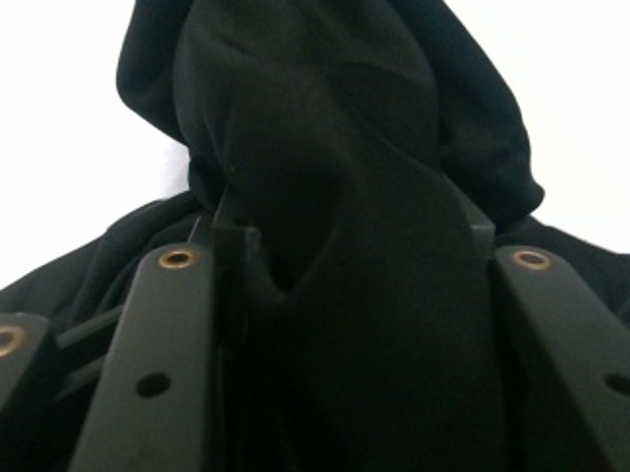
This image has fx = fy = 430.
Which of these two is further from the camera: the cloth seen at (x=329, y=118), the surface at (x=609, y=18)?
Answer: the surface at (x=609, y=18)
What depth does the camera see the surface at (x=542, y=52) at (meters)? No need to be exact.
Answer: approx. 0.17m
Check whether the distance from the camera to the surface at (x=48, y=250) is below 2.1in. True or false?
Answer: false
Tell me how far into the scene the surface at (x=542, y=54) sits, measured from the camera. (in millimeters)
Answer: approx. 173mm
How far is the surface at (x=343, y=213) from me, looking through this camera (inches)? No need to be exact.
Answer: approx. 3in
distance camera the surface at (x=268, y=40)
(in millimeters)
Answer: approx. 88mm
